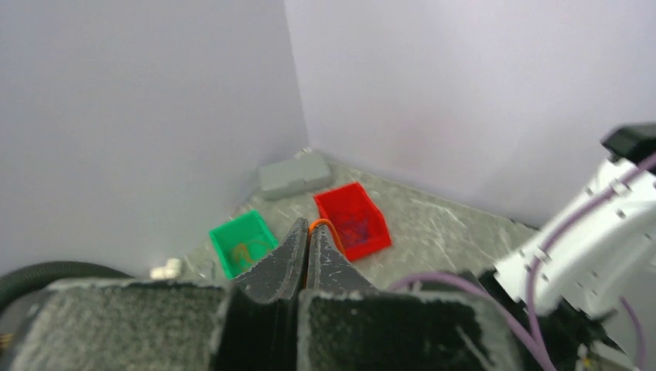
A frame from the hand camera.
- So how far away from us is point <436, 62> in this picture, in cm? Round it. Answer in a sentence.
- From where the picture was taken, point <436, 62> is about 70 centimeters away.
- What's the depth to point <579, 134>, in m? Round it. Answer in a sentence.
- The z-distance from the camera to point <579, 134> is 0.62 meters.
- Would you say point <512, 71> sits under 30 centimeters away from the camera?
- no
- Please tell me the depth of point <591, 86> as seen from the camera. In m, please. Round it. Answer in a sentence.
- In this image, the depth of point <591, 86> is roughly 0.57 meters.
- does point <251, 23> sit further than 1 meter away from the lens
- no
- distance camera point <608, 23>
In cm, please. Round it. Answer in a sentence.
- Point <608, 23> is at a depth of 51 centimeters.
